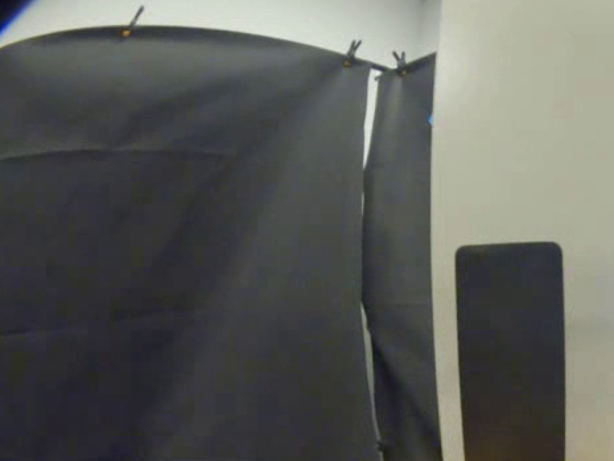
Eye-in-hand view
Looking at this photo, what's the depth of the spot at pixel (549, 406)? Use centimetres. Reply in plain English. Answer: In camera coordinates, the spot at pixel (549, 406) has a depth of 9.4 centimetres.
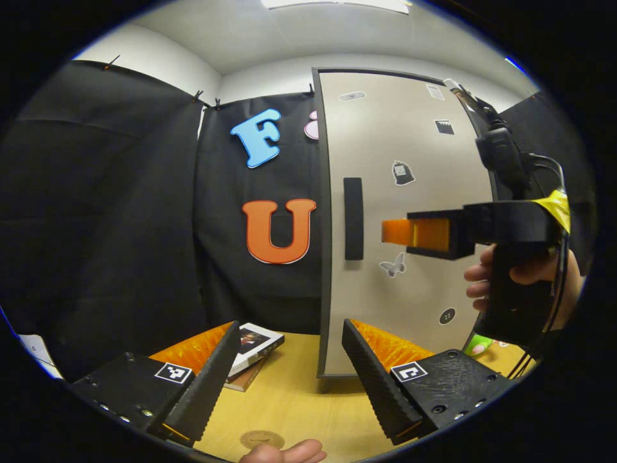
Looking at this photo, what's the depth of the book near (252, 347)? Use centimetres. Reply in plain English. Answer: In camera coordinates, the book near (252, 347) has a depth of 49.0 centimetres.
